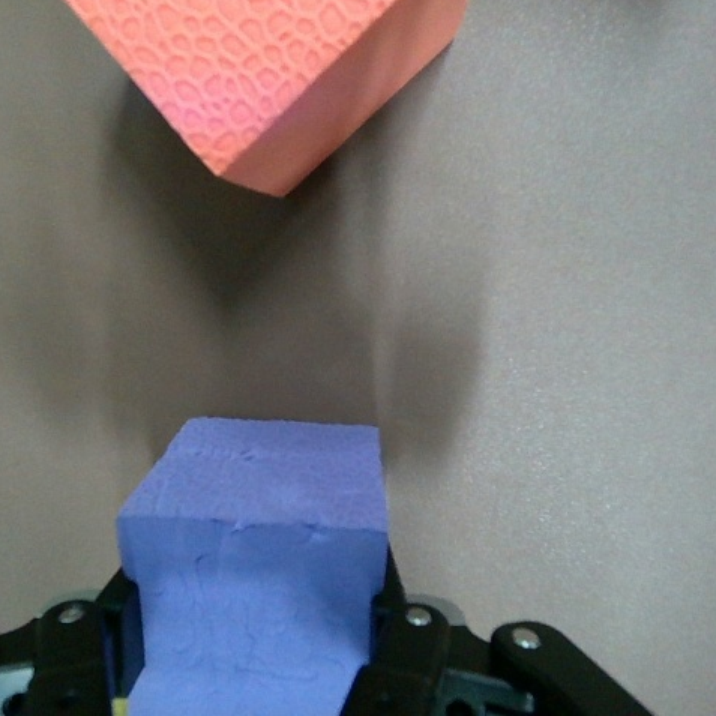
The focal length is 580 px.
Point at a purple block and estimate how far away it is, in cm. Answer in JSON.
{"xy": [252, 535], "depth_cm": 12.3}
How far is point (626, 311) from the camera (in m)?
0.152
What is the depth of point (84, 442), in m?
0.188
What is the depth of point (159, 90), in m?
0.100
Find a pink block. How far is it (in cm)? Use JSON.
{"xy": [264, 81], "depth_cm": 9.7}
